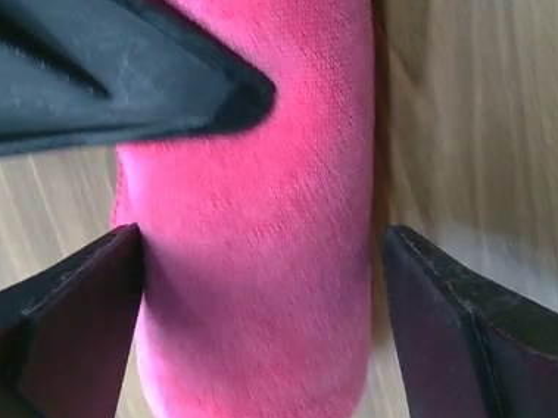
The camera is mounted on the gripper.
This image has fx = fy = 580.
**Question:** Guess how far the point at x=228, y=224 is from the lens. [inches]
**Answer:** 5.2 in

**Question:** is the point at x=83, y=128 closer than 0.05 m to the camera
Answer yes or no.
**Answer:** no

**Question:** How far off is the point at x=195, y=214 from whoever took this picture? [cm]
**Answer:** 13.4 cm

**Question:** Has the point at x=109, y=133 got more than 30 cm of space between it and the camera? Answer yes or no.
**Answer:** no

